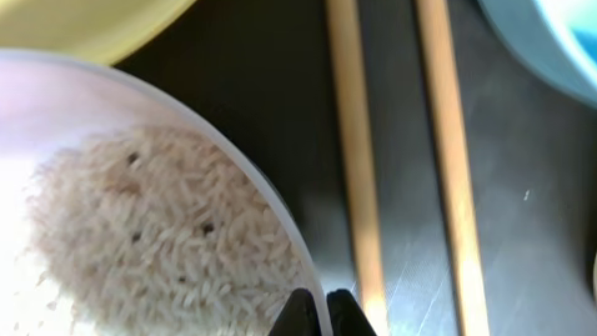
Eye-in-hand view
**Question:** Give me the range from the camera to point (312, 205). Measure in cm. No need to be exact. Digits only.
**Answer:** 12

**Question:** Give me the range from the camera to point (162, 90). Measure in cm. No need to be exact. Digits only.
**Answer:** 11

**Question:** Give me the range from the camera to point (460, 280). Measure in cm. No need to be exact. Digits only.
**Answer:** 12

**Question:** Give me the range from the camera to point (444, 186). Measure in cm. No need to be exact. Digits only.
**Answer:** 11

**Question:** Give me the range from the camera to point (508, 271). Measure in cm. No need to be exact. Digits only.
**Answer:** 12

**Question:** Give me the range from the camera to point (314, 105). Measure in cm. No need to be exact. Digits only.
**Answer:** 11

